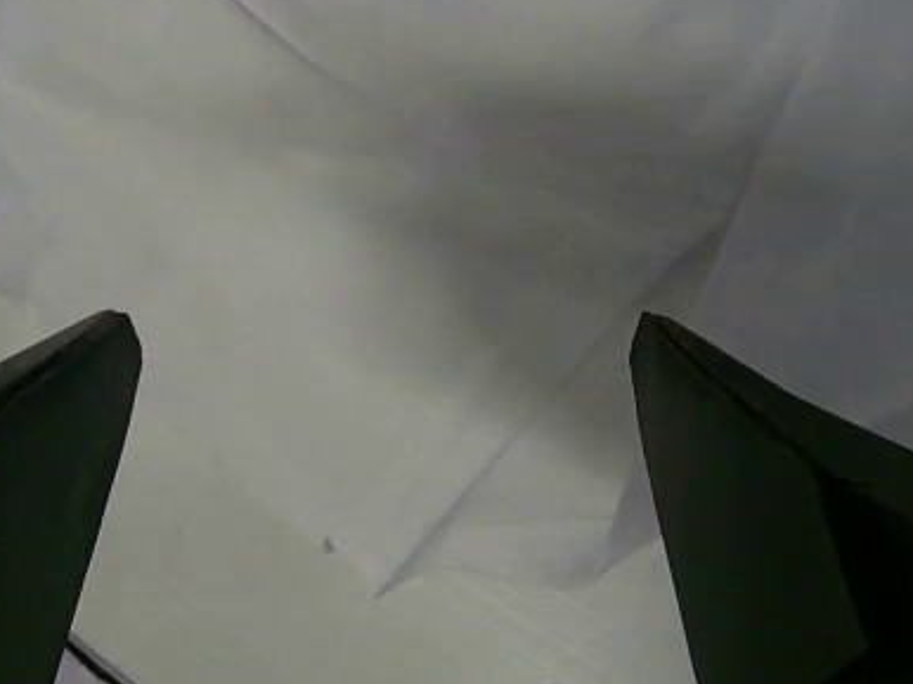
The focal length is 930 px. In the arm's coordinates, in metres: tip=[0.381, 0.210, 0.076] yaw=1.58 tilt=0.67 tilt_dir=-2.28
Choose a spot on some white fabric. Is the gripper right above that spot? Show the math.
White fabric: at (363, 17)
Spot straight below the gripper: (543, 197)
Offset right in the picture ≈ -0.044 m
Offset up in the picture ≈ 0.033 m
Picture right, in the arm's axes = (cos(yaw), sin(yaw)) = (cos(1.58), sin(1.58)) = (-0.009, 1.000)
Picture up, in the arm's axes = (-sin(yaw), cos(yaw)) = (-1.000, -0.009)
Move = offset right × picture right + offset up × picture up = -0.044 × (-0.009, 1.000) + 0.033 × (-1.000, -0.009) = (-0.033, -0.044) m
New position = tip + move = (0.381, 0.210) + (-0.033, -0.044) = (0.348, 0.166) m
Length of the move = √((-0.033)² + (-0.044)²) = 0.055 m
Lined up (within 0.02 m)? 0.055 ≥ 0.02, so no
